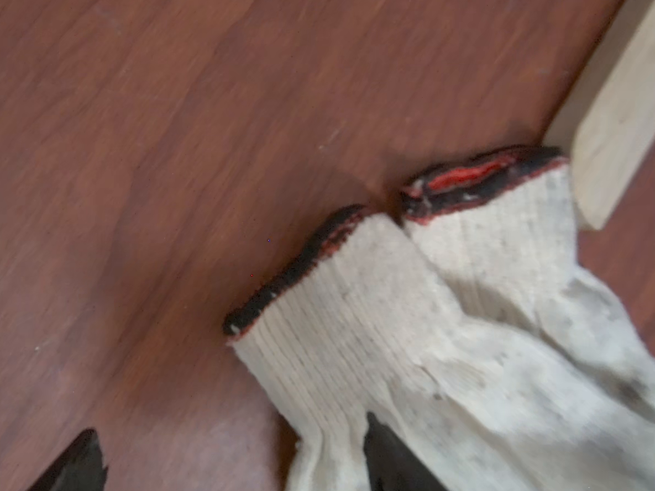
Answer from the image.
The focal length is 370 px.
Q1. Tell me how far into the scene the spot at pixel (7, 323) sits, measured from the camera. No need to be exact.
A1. about 96 mm

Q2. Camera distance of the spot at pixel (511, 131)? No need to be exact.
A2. about 160 mm

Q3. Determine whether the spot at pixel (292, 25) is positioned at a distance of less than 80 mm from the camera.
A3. no

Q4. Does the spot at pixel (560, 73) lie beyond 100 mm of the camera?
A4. yes

